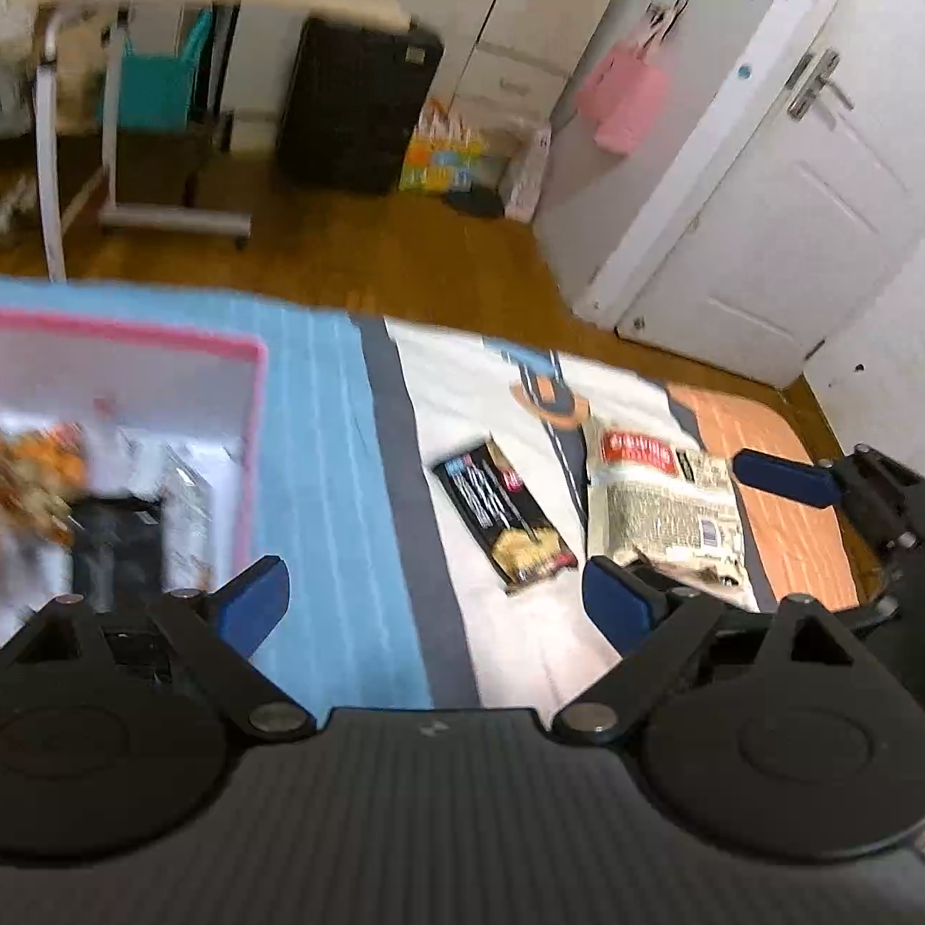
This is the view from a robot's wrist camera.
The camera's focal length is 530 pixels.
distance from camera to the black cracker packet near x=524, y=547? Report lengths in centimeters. 37.5
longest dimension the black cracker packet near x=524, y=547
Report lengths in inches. 4.6
